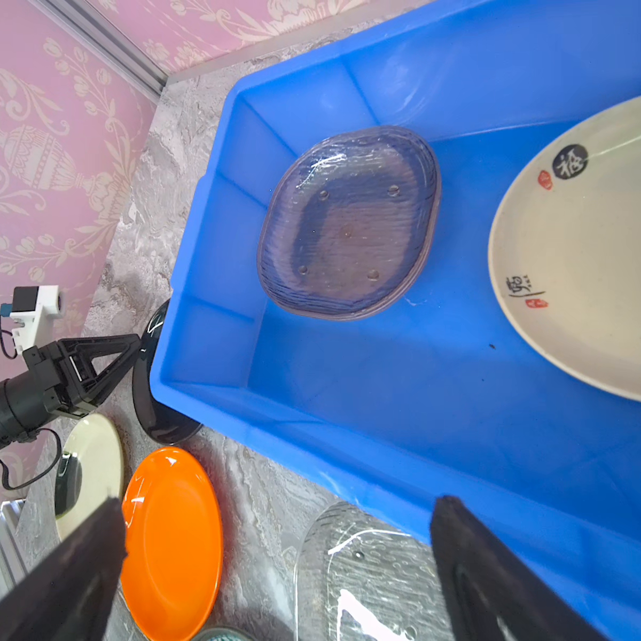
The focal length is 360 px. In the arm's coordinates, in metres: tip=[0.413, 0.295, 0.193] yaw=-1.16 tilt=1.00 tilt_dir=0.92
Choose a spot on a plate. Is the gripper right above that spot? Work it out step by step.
Plate: at (638, 232)
Spot straight below the gripper: (383, 494)
Error right in the image ~ 0.120 m
Error up in the image ~ 0.115 m
Image right, in the arm's axes = (cos(yaw), sin(yaw)) = (cos(-1.16), sin(-1.16)) = (0.399, -0.917)
Image up, in the arm's axes = (-sin(yaw), cos(yaw)) = (0.917, 0.399)
Move = error right * image right + error up * image up = 0.120 * (0.399, -0.917) + 0.115 * (0.917, 0.399) = (0.153, -0.064) m
Goal = tip + move = (0.413, 0.295) + (0.153, -0.064) = (0.566, 0.231) m
Distance to move = sqrt(0.153**2 + (-0.064)**2) = 0.166 m
Lined up (within 0.02 m)? 0.166 >= 0.02, so no
